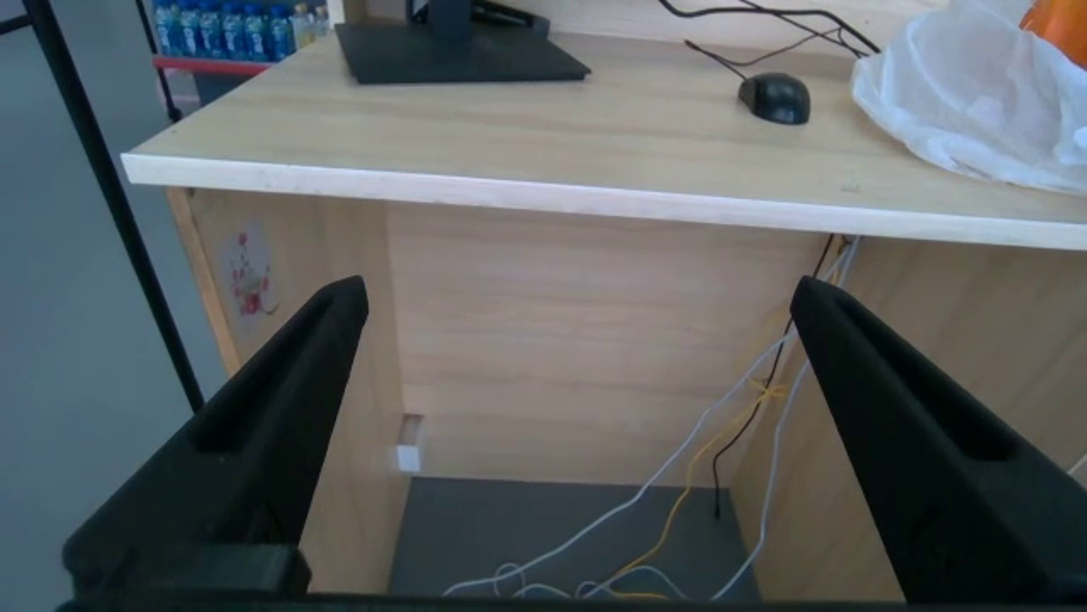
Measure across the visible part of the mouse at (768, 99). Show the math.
True size ≈ 5.8 cm
Endpoints: (741, 99), (809, 99)
Size in the image = 809 − 741 = 68 px
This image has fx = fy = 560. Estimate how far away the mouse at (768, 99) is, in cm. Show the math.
Distance = focal length × true size ÷ size in the image = 560 × 5.8 ÷ 68 = 47.8 cm
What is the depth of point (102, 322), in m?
1.502
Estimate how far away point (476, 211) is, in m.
0.868
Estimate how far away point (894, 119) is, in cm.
45.4
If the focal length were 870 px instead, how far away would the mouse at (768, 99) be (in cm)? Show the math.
Distance = focal length × true size ÷ size in the image = 870 × 5.8 ÷ 68 = 74.2 cm
